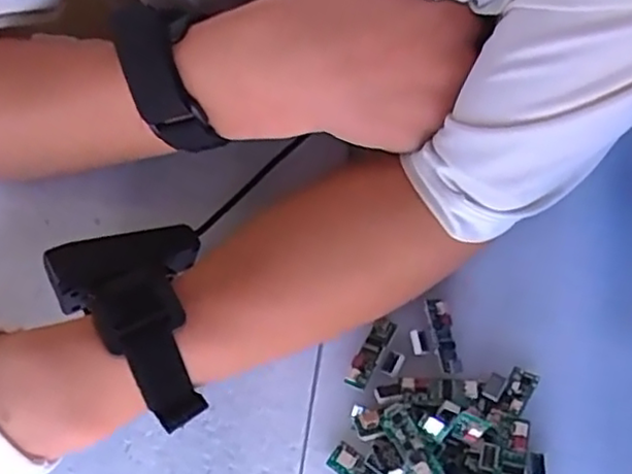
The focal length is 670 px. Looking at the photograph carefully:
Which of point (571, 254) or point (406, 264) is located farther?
point (571, 254)

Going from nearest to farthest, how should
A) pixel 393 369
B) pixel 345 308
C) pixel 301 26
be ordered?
pixel 301 26
pixel 345 308
pixel 393 369

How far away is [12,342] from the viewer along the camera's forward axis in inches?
11.17

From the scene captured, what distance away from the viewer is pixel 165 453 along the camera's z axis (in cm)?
34.2

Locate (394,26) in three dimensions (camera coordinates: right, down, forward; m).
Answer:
(0.032, -0.086, 0.272)

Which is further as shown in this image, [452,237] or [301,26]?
[452,237]

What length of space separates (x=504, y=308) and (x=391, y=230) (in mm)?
97

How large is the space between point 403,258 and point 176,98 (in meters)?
0.123

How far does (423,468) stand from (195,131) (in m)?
0.188

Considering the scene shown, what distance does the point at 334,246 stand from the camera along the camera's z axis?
30.2 centimetres

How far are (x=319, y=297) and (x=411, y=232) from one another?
53 millimetres

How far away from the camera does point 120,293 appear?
297 mm

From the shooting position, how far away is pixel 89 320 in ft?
0.933

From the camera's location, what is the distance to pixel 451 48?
11.54 inches

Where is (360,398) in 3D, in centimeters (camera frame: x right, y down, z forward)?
(2.3, 8.3, 34.5)

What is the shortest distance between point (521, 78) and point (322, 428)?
0.196m

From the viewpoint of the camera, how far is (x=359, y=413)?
340mm

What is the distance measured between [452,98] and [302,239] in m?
0.092

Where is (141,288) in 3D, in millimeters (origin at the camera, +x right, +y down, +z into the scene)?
(-76, 22, 293)

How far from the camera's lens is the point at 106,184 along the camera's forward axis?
1.216 ft

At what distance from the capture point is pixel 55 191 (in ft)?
1.217

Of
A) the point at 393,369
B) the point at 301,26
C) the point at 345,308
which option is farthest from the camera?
the point at 393,369

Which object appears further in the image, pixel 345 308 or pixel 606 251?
pixel 606 251
